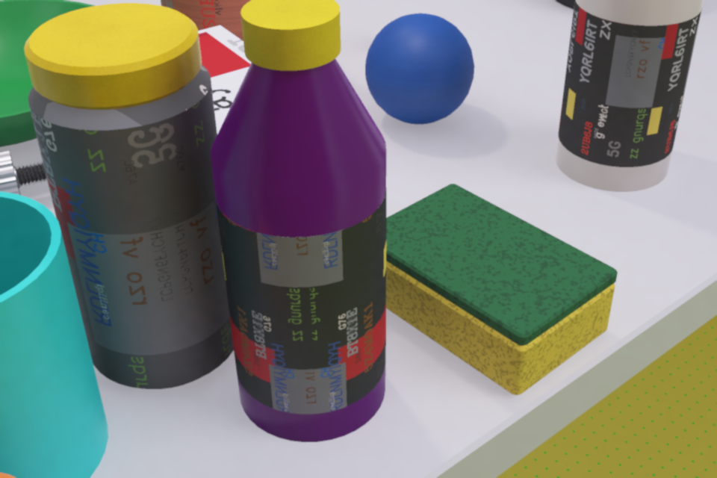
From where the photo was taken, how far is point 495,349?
14.36 inches

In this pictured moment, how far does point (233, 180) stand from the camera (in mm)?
295

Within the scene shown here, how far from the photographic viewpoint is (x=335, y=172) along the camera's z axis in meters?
0.290

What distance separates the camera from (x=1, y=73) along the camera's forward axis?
605mm

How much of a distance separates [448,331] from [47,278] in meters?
0.164

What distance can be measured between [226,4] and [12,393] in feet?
1.045

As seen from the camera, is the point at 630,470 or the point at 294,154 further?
the point at 630,470

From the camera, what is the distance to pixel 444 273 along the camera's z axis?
381 mm

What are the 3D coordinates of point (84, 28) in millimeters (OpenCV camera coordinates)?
(-93, -72, 319)

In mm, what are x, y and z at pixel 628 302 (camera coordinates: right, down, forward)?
(120, 28, 416)

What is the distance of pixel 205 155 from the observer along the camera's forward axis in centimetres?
32.9

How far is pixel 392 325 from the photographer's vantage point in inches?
15.99

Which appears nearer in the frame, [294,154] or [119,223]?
[294,154]

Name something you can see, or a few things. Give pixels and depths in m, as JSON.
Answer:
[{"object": "ball", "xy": [419, 69], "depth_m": 0.510}, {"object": "bottle", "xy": [302, 228], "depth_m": 0.296}]

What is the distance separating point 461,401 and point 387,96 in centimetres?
21.3

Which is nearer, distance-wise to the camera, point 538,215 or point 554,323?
point 554,323

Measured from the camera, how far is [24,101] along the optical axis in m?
0.575

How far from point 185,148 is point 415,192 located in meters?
0.196
